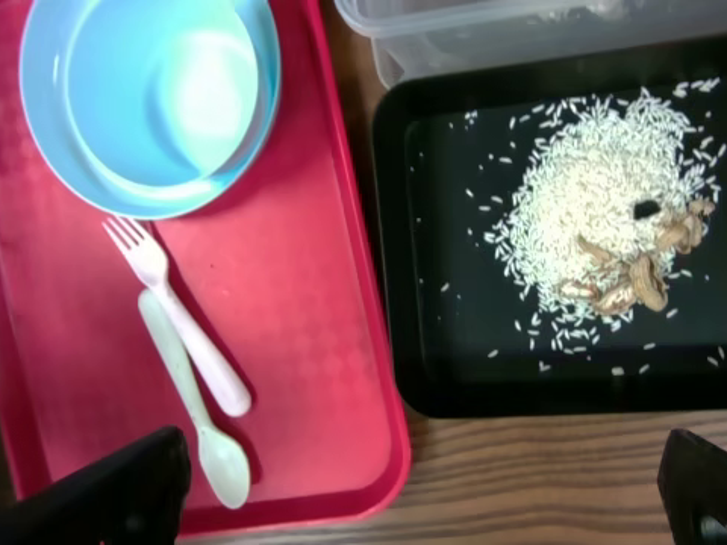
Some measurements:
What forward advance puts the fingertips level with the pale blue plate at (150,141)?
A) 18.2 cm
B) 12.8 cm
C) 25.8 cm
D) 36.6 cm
C) 25.8 cm
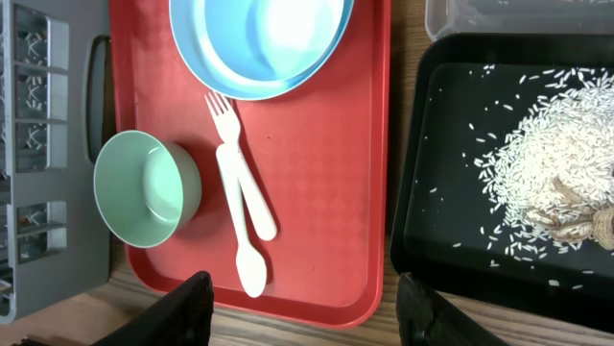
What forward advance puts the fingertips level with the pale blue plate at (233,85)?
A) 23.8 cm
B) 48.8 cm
A) 23.8 cm
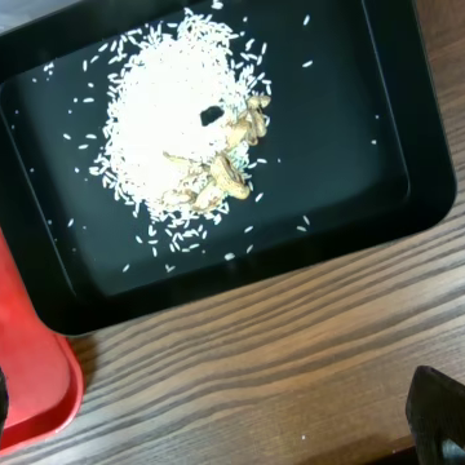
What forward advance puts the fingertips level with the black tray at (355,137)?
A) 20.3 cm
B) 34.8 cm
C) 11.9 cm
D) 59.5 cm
A) 20.3 cm
